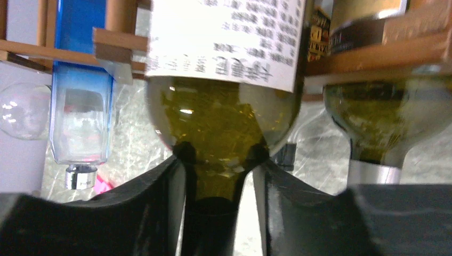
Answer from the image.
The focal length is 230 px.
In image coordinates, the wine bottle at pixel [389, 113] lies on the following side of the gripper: right.
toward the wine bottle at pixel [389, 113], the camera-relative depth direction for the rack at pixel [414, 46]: farther
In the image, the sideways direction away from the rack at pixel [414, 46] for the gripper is left.
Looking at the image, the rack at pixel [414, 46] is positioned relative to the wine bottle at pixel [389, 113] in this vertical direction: up.
